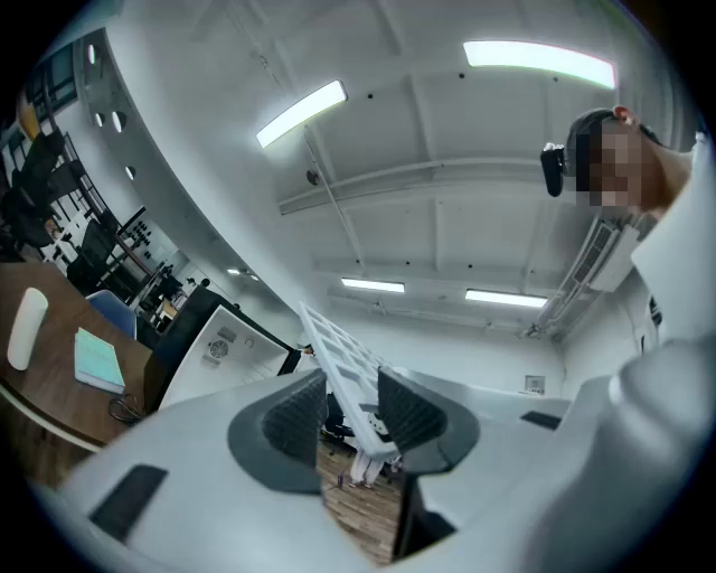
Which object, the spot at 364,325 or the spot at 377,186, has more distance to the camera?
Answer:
spot at 364,325
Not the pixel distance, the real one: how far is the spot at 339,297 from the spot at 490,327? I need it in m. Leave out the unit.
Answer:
3.32
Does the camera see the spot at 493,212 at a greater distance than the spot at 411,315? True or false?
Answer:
False
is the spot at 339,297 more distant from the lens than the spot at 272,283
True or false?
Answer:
True
